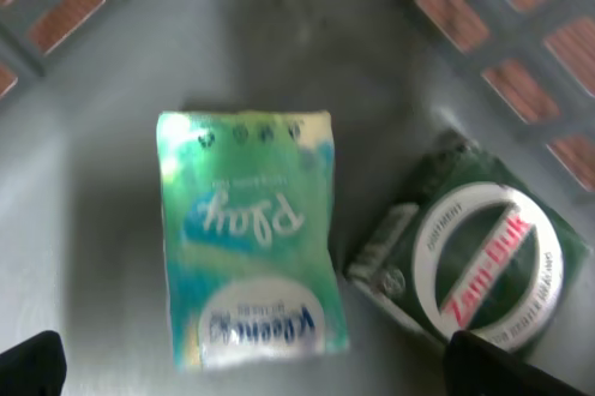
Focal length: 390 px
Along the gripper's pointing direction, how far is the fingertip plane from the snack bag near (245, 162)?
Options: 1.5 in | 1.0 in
1.5 in
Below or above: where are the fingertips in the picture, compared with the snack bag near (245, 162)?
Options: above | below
below
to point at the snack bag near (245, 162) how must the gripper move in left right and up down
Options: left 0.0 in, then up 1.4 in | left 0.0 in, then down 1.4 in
left 0.0 in, then up 1.4 in
